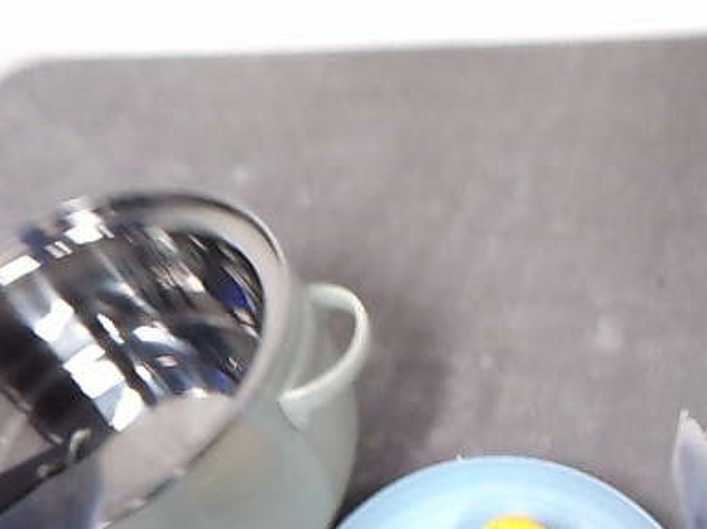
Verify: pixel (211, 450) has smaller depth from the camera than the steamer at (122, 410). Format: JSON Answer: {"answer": true}
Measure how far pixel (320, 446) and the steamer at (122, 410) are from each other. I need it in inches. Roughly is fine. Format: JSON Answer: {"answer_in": 7}
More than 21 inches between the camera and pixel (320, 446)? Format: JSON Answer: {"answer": false}
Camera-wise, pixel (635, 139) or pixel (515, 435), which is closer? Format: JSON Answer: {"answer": "pixel (515, 435)"}
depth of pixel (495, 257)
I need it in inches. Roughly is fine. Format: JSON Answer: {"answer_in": 23}
